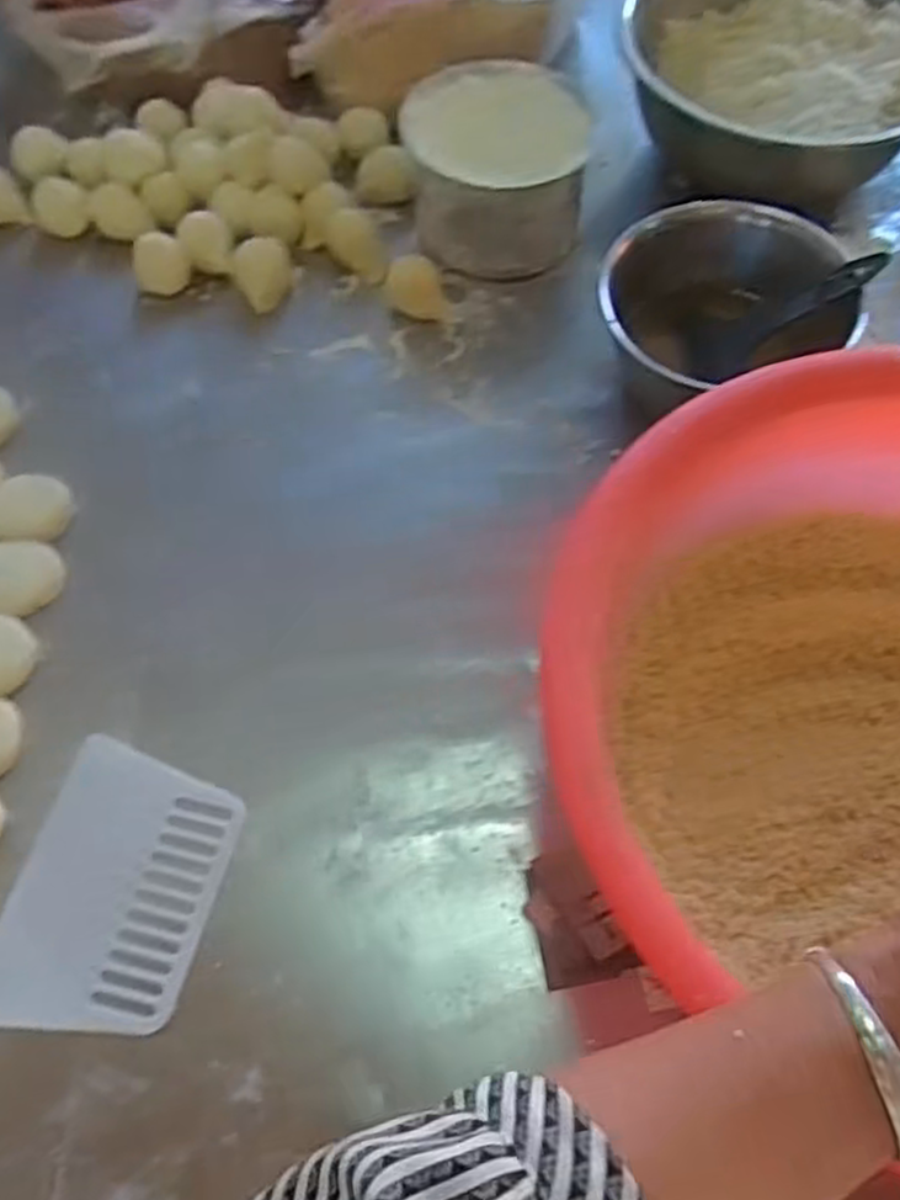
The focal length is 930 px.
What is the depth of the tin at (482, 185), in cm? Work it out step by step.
Edge pixels: (494, 61), (494, 282)
Physical size ≈ 17.9 cm
Apparent size = 282 - 61 = 221 px
Depth = focal length × physical size / apparent size = 930 × 17.9 / 221 = 75.3 cm
